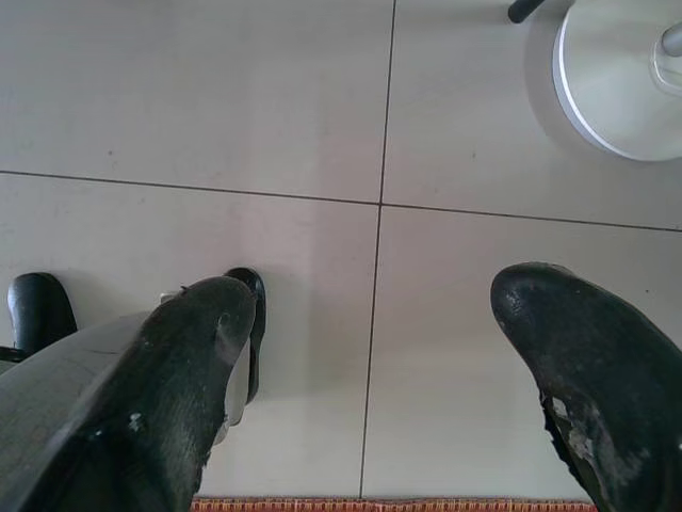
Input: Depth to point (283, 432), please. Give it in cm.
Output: 64.1 centimetres
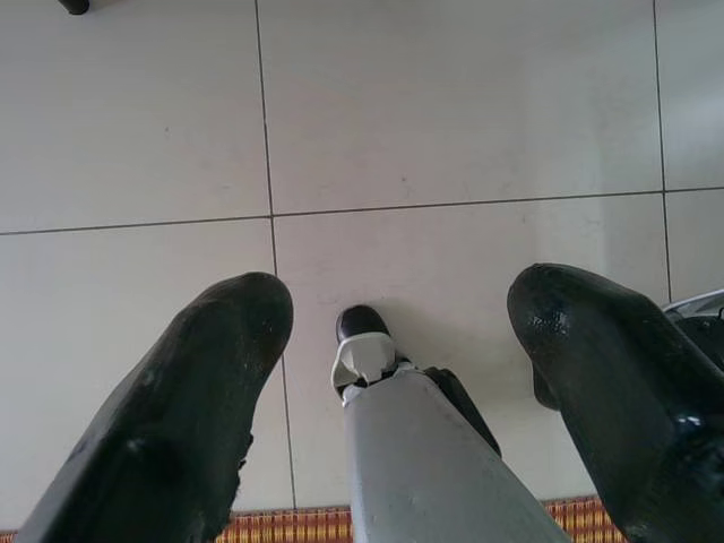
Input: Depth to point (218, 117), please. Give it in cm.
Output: 63.0 centimetres
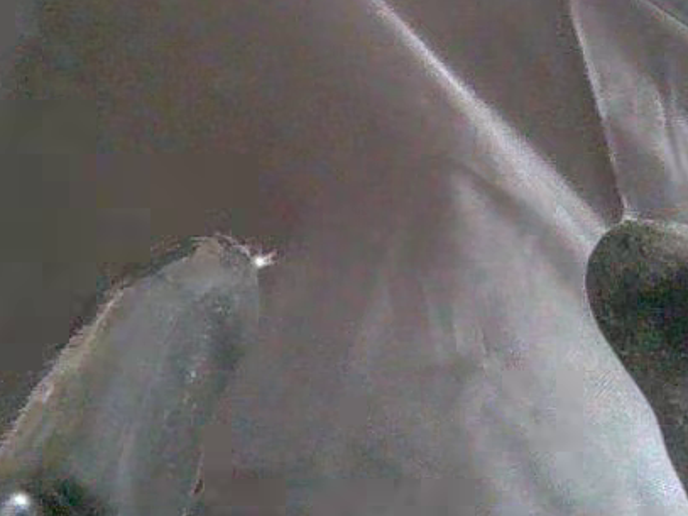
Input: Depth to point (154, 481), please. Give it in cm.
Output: 6.7 centimetres
